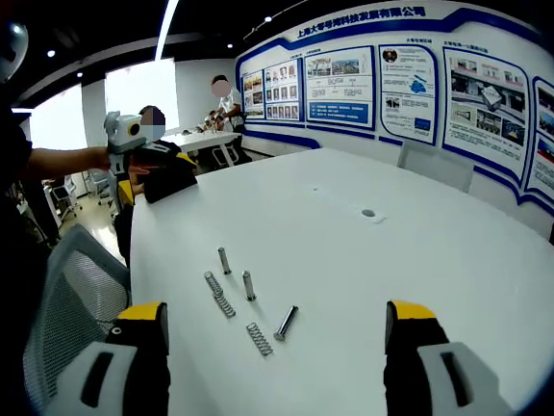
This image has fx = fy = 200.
Of the point at (389, 72) and the point at (292, 90), the camera is closer to the point at (389, 72).
The distance between the lens and the point at (143, 95) is 11 ft.
The camera sees the point at (338, 64) at a depth of 7 ft.
The distance of the point at (389, 72) from the point at (143, 95) is about 15 ft.
